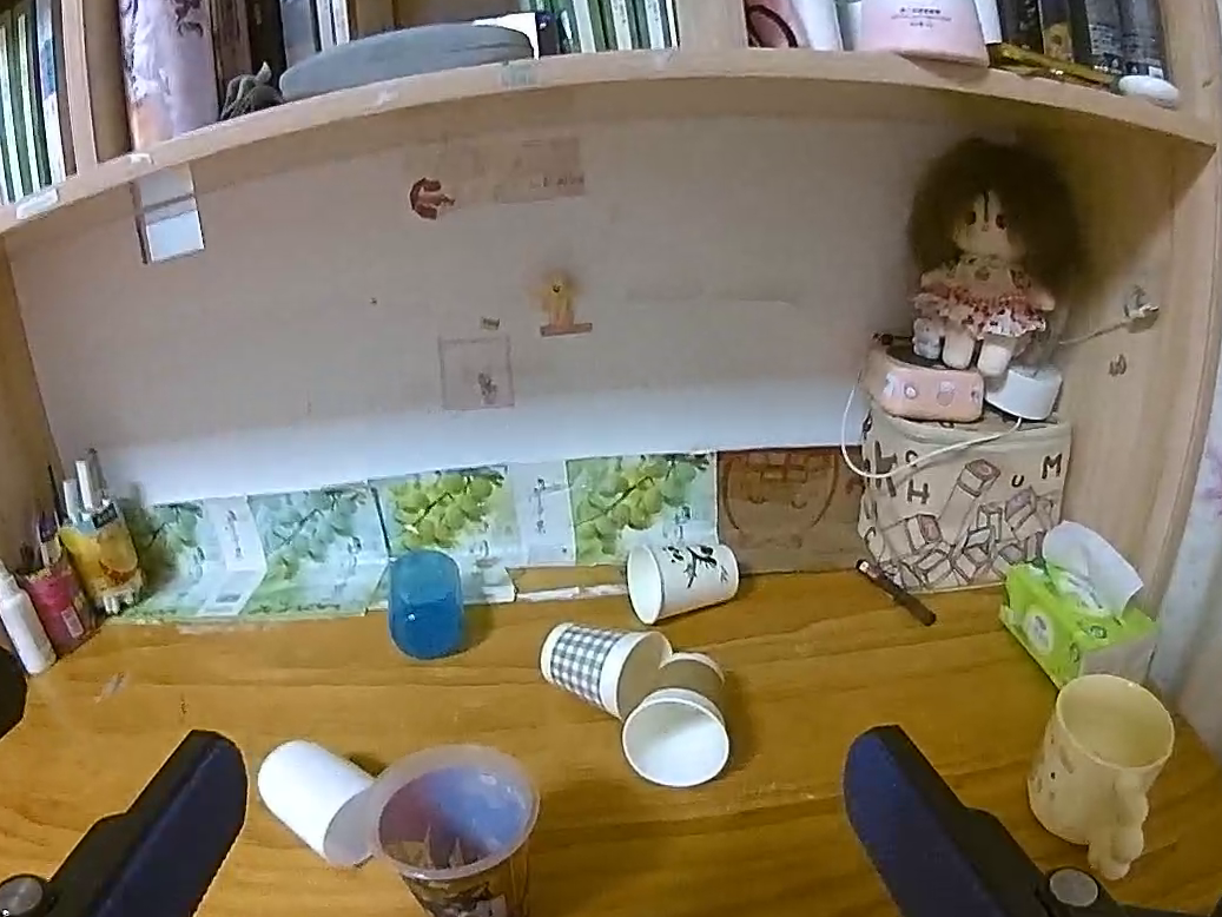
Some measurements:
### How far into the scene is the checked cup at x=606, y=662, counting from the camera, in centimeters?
51.9 cm

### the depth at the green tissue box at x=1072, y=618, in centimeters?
46.5 cm

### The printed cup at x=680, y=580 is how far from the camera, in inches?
24.6 in

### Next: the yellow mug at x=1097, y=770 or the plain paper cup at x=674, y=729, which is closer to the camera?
the yellow mug

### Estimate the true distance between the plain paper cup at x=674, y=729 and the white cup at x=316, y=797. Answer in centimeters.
24.0 cm

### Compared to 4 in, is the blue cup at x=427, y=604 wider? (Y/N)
N

